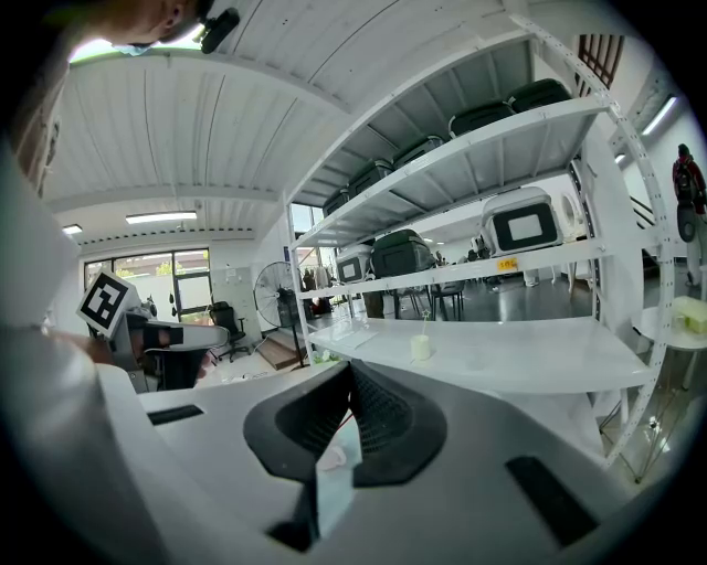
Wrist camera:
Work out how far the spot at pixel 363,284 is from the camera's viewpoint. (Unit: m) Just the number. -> 0.808
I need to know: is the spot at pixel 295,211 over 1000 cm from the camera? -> Nope
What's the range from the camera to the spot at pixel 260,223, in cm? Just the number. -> 376.6
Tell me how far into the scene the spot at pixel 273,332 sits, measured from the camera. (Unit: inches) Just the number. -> 138.3
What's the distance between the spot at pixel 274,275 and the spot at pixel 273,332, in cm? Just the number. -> 222.0
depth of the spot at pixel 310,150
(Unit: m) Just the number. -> 1.865
